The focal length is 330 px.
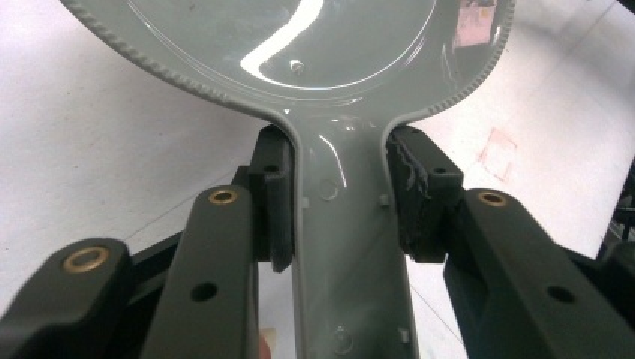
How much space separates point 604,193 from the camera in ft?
0.87

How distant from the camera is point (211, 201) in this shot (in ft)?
0.25

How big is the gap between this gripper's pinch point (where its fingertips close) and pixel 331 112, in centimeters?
1.8

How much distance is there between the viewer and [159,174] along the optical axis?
0.16m

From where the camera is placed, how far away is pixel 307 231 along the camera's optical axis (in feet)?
0.29

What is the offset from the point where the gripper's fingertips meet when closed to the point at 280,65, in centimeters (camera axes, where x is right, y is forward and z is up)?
(-1.8, 1.4, 3.8)

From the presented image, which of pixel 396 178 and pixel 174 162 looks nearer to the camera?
pixel 396 178

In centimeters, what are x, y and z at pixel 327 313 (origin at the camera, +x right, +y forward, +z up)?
(0.2, 8.0, -3.3)

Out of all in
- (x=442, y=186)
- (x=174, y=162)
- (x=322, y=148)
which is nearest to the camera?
(x=442, y=186)

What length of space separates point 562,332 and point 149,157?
0.555ft

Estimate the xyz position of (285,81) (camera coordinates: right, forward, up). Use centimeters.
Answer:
(-1.2, 12.1, 3.7)

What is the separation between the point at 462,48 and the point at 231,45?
8.7 cm

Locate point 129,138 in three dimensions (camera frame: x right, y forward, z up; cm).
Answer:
(-9.4, 16.2, 2.1)

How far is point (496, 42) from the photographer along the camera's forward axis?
118 millimetres

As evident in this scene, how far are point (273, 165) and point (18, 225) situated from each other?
0.408 feet

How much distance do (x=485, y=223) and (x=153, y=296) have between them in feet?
0.23

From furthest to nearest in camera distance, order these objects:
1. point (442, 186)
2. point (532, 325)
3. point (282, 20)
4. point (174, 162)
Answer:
point (174, 162) > point (282, 20) > point (442, 186) > point (532, 325)

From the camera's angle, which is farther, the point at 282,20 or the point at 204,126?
the point at 204,126

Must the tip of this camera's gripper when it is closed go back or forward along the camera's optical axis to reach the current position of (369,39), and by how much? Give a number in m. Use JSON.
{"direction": "forward", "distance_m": 0.024}

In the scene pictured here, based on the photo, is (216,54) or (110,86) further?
(110,86)

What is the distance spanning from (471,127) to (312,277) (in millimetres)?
212

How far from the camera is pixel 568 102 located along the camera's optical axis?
0.31 m

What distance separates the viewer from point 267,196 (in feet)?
0.26

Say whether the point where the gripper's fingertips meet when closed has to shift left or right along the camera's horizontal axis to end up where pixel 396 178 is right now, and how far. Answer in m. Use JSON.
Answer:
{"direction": "right", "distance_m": 0.018}

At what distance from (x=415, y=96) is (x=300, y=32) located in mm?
51

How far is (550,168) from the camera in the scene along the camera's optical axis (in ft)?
0.84

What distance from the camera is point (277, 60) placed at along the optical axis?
121mm
